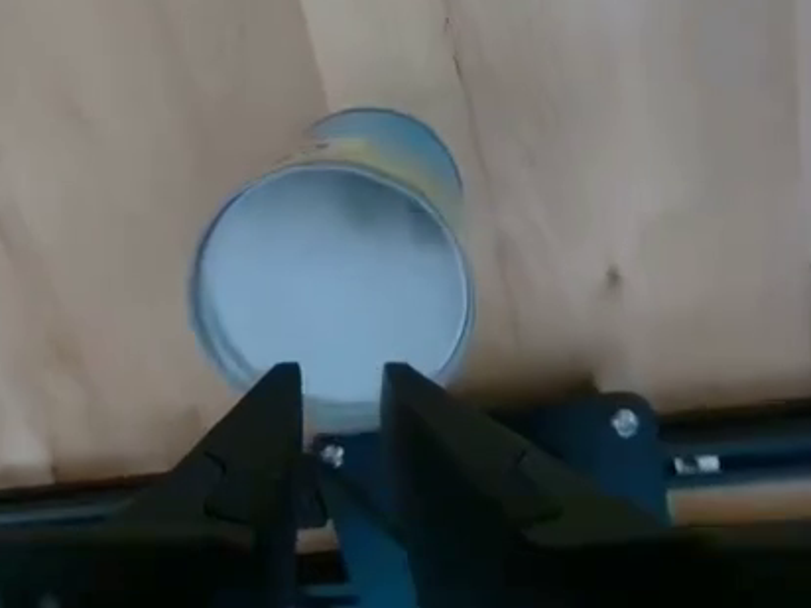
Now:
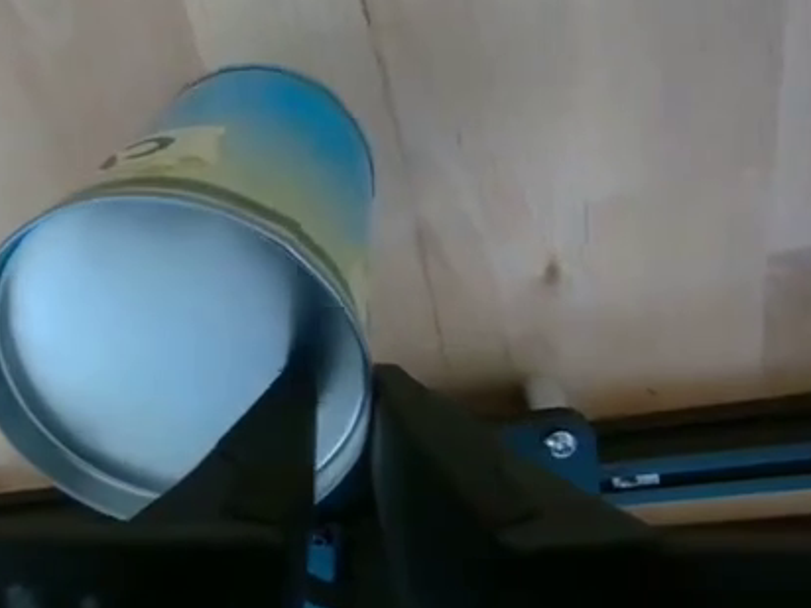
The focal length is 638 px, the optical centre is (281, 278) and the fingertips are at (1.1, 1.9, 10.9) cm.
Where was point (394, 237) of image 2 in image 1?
[478, 246]
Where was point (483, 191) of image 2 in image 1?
[552, 207]
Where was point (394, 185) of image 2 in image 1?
[479, 204]
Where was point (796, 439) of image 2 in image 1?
out of view
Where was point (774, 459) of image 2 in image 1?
out of view
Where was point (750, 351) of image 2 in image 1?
[798, 350]
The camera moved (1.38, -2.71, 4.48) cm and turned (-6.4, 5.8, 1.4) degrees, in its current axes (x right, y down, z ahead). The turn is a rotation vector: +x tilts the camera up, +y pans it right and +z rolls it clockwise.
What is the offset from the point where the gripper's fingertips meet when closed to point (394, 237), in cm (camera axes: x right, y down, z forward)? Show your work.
Same point in image 1: (478, 246)
Lens distortion: small
Without the rotation = (478, 246) rotated by (6.4, -5.8, -1.4) degrees = (409, 172)
Parallax in y = 172 − 237 = -65 px
Pixels from centre = 172 − 278 = -106 px
Depth = (focal length × move down − pixels from centre × move ahead) / parallax = (638 × (-2.71) − (-106) × 4.48) / (-65) = (-1728.98 − (-474.88)) / (-65) = -1254.1 / (-65) = 19.3 cm
Right of the camera = (x − centre x) × depth / focal length = (394 − 281) × 19.3 / 638 = 3.4 cm
Down from the camera = (y − centre y) × depth / focal length = (237 − 278) × 19.3 / 638 = -1.2 cm
From the fingertips = (right, down, depth) − fingertips = (3.4, -1.2, 19.3) − (1.1, 1.9, 10.9) = (2.3, -3.1, 8.4) cm
Would closing now pinch that exact spot? no
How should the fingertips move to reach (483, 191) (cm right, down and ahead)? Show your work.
Same point in image 1: (552, 207)
Lens distortion: small
Without the rotation = (552, 207) rotated by (6.4, -5.8, -1.4) degrees = (480, 132)
Parallax in y = 132 − 191 = -59 px
Pixels from centre = 132 − 278 = -146 px
Depth = (focal length × move down − pixels from centre × move ahead) / parallax = (638 × (-2.71) − (-146) × 4.48) / (-59) = (-1728.98 − (-654.08)) / (-59) = -1074.9 / (-59) = 18.2 cm
Right of the camera = (x − centre x) × depth / focal length = (483 − 281) × 18.2 / 638 = 5.8 cm
Down from the camera = (y − centre y) × depth / focal length = (191 − 278) × 18.2 / 638 = -2.5 cm
From the fingertips = (right, down, depth) − fingertips = (5.8, -2.5, 18.2) − (1.1, 1.9, 10.9) = (4.7, -4.4, 7.3) cm
Would closing now pinch that exact spot? no
